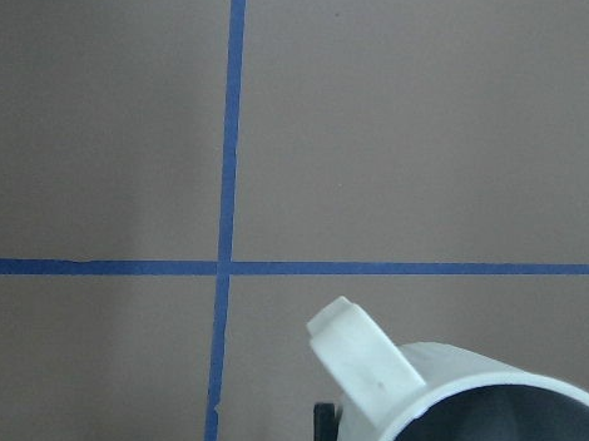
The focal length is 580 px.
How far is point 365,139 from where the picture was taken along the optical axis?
0.441 metres

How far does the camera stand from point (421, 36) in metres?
0.448

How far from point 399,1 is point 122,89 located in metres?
0.215

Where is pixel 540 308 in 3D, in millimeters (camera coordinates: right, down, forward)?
(223, 80, 529)

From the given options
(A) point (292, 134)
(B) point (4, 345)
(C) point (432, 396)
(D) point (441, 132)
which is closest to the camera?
(C) point (432, 396)

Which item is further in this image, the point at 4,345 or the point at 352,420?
the point at 4,345

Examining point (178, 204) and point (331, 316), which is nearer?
point (331, 316)

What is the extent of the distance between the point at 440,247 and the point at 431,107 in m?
0.114

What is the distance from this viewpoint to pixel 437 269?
482mm

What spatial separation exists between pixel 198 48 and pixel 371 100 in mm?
135

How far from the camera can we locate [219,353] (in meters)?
0.419

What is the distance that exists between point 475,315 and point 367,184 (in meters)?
0.158

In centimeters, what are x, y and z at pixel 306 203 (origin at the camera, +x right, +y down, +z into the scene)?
(0.9, -1.2, 42.9)

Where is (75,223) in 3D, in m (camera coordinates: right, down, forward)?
(-0.139, 0.002, 0.372)

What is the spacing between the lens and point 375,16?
1.415 ft

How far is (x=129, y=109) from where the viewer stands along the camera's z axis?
0.375m

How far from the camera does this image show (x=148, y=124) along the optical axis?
1.248 feet

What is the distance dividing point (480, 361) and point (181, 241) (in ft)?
0.856

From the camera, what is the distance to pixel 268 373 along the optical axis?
435 mm

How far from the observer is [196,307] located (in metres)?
0.408

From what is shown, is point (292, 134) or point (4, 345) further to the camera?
point (292, 134)

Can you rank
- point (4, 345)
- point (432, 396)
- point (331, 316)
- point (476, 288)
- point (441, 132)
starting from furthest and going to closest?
point (476, 288), point (441, 132), point (4, 345), point (331, 316), point (432, 396)

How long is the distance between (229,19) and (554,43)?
0.939ft
